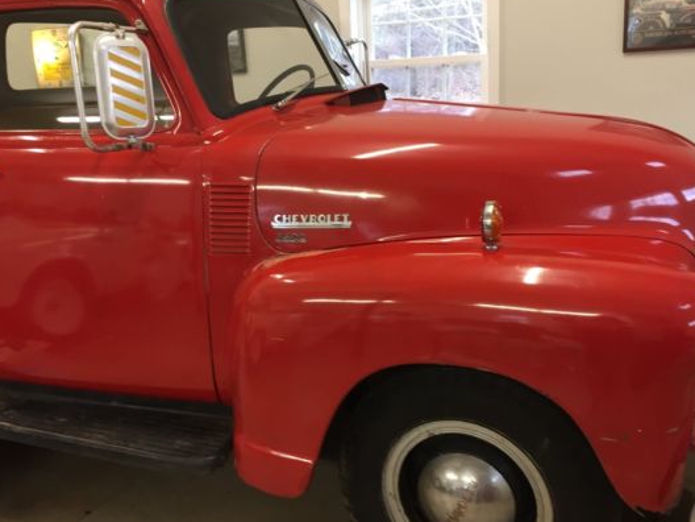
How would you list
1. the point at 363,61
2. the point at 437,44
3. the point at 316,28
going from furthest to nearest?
1. the point at 437,44
2. the point at 363,61
3. the point at 316,28

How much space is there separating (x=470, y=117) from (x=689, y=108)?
215 cm

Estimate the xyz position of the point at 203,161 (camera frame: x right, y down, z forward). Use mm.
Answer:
(-418, -289, 1950)

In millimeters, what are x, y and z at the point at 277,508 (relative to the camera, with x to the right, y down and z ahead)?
(-255, 898, 2438)

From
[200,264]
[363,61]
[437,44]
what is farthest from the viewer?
[437,44]

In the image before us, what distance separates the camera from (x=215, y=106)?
2.06 meters

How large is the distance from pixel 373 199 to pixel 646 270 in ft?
2.38

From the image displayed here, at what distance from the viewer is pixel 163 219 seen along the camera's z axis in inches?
78.1

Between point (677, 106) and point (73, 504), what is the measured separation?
3505 millimetres

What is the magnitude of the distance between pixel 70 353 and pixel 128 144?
2.42 ft

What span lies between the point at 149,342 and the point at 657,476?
146cm

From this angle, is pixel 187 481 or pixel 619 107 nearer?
pixel 187 481

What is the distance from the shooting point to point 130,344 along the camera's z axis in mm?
2111

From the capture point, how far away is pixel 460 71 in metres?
4.23

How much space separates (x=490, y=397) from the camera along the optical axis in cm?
162

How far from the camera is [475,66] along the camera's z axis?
418 centimetres

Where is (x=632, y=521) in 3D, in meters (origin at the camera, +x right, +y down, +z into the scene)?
(0.96, 0.87, 2.21)

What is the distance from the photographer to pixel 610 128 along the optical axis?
6.47 ft

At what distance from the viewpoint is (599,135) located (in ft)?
6.15

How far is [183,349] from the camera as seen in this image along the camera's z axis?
2052mm

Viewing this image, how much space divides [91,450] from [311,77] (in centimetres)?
150

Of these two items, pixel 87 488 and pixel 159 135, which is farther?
pixel 87 488

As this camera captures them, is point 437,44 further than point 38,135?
Yes
